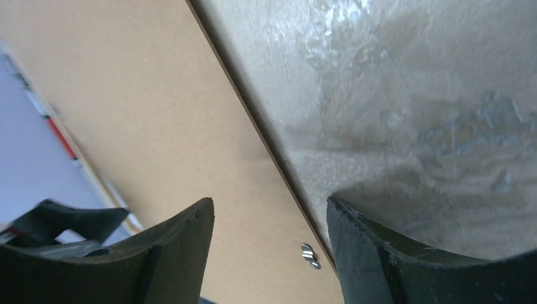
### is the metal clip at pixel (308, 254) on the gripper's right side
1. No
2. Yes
2

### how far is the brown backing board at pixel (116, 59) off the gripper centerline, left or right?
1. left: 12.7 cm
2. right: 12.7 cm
1

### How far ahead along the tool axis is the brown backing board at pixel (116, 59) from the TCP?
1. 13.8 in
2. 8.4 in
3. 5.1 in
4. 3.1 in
3

